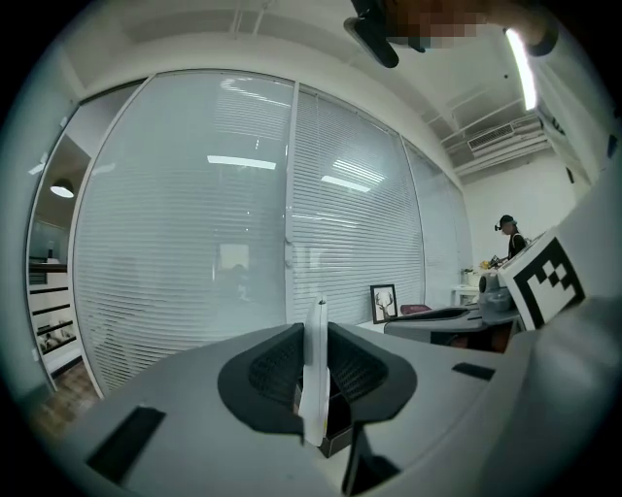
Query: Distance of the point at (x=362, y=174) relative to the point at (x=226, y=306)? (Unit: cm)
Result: About 101.5 cm
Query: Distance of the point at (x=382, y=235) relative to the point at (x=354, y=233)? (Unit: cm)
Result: About 22.7 cm
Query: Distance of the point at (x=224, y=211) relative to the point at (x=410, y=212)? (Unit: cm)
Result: About 123.5 cm
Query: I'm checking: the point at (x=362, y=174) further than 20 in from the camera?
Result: Yes
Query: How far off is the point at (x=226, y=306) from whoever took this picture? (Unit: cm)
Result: About 49.4 cm
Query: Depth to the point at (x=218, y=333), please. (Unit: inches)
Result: About 18.4 in
